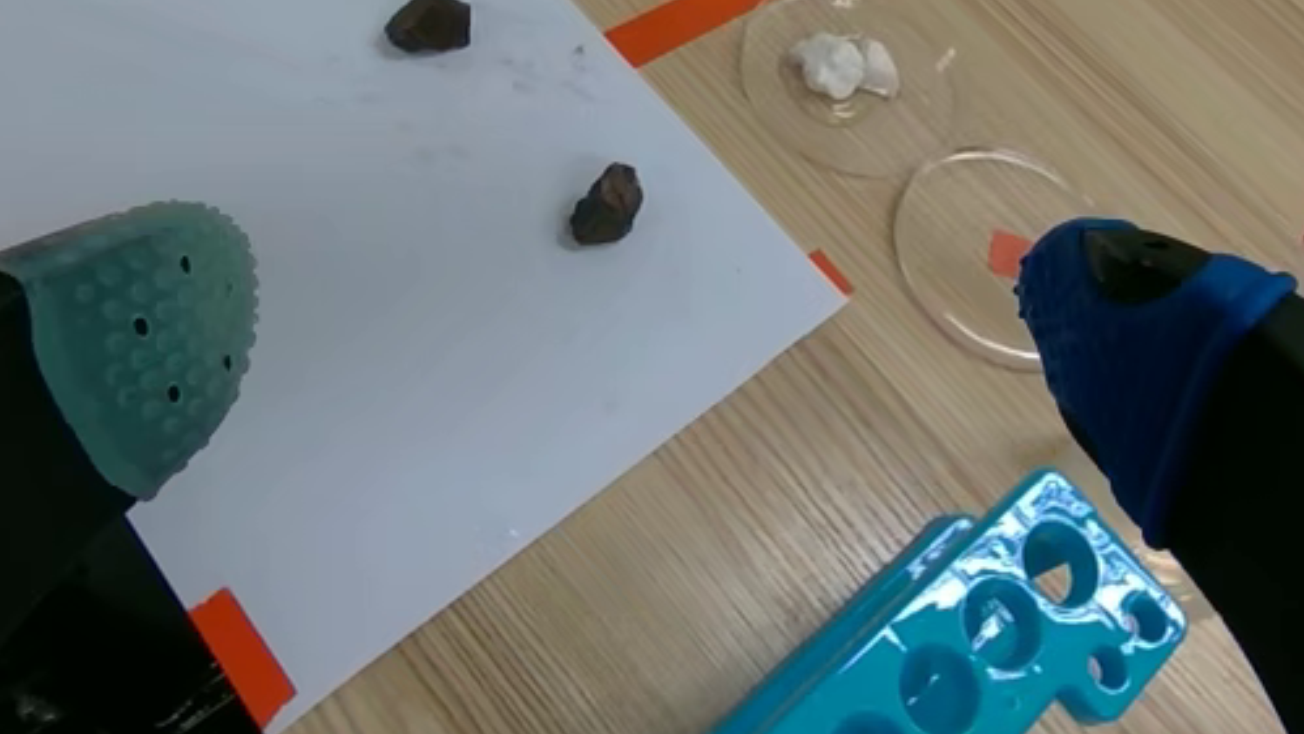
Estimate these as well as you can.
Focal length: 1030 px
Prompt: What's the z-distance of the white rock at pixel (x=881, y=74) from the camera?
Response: Approx. 40 cm.

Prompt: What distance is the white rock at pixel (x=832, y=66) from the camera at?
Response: Approx. 39 cm.

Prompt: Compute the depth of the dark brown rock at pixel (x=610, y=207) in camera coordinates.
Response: Approx. 33 cm.

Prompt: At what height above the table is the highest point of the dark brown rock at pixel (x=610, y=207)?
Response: Approx. 2 cm.

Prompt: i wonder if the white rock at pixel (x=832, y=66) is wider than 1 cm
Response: Yes.

